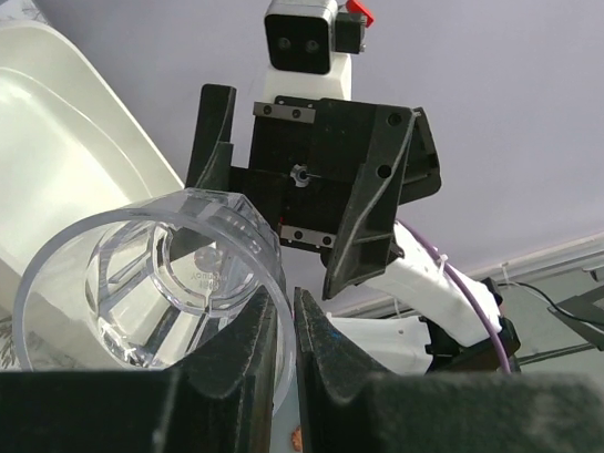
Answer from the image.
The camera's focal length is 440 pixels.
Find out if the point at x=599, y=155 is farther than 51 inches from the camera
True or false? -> false
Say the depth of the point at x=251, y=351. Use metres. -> 0.088 metres
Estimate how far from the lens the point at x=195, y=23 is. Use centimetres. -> 62.4 centimetres
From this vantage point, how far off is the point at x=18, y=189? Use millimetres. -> 444 millimetres
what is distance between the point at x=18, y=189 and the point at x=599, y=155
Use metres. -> 0.805 metres
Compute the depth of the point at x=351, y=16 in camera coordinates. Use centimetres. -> 26.1 centimetres
